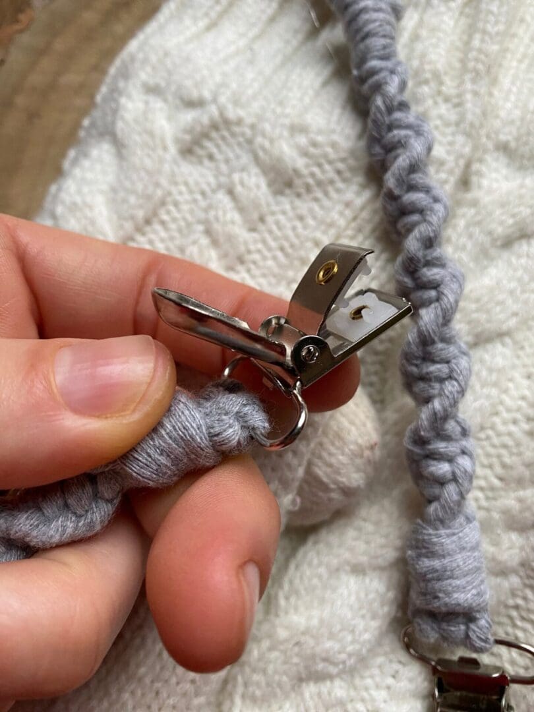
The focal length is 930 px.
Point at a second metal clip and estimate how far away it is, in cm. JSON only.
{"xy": [300, 329], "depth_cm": 13.8}
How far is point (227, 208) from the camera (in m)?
0.172
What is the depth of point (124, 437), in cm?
12.6
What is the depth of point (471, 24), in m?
0.177
